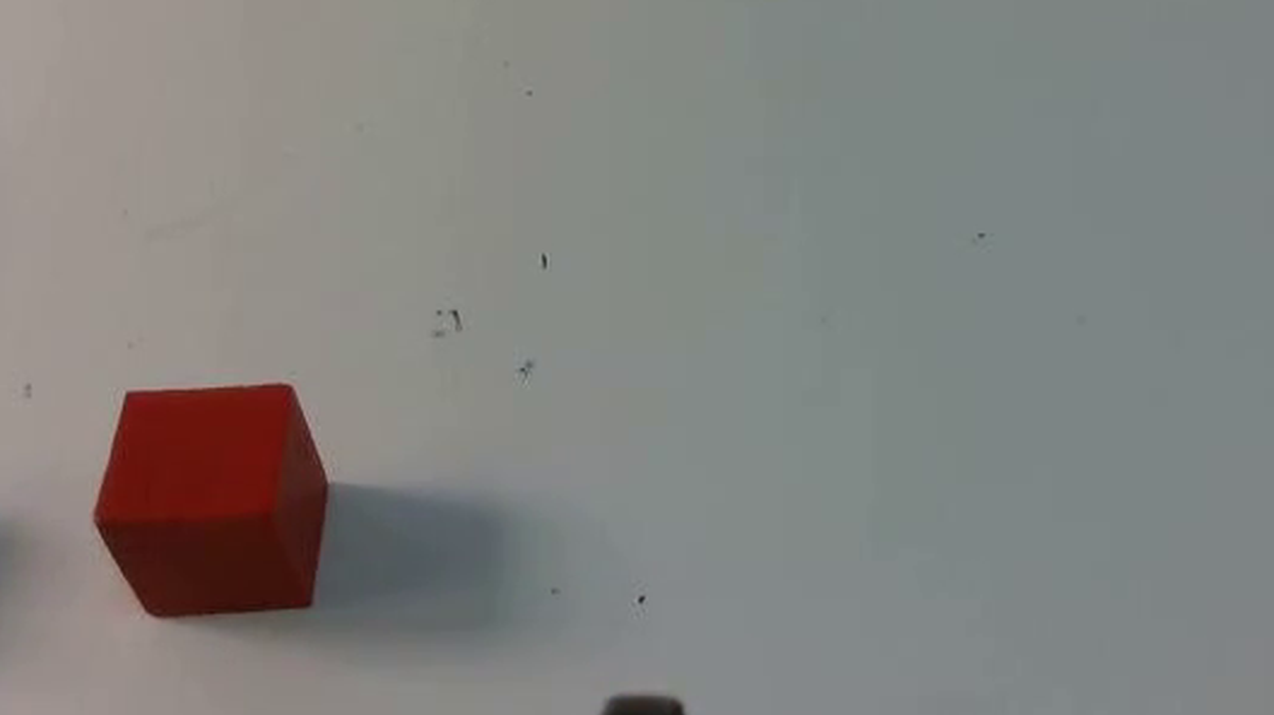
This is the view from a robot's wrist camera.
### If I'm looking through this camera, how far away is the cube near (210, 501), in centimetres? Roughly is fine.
42 centimetres.

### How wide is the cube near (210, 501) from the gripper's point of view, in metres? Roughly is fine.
0.07 metres.

